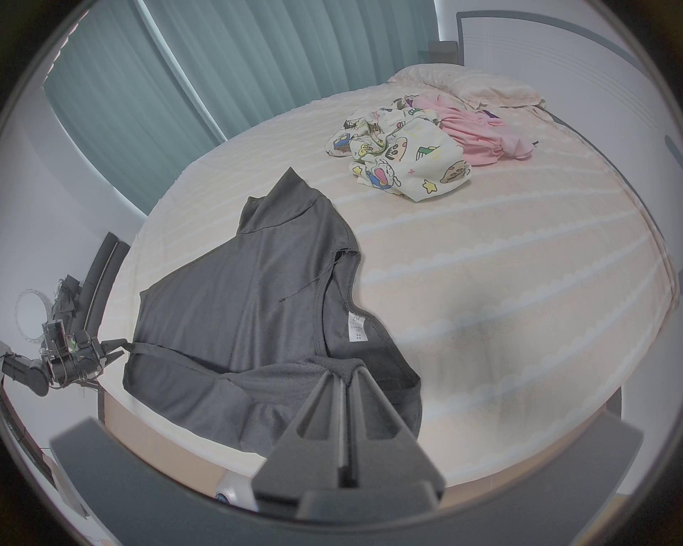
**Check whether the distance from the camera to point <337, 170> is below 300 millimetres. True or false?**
False.

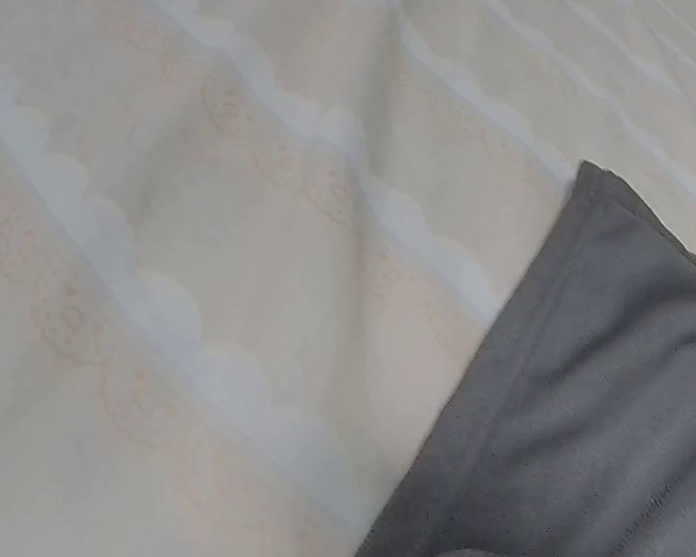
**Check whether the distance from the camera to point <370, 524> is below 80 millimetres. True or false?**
False.

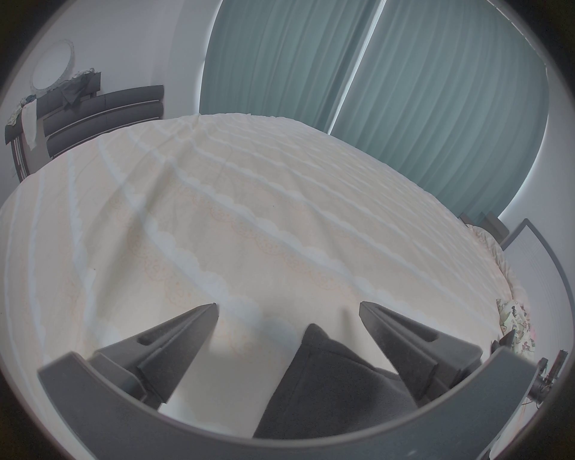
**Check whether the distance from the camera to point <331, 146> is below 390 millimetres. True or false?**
False.

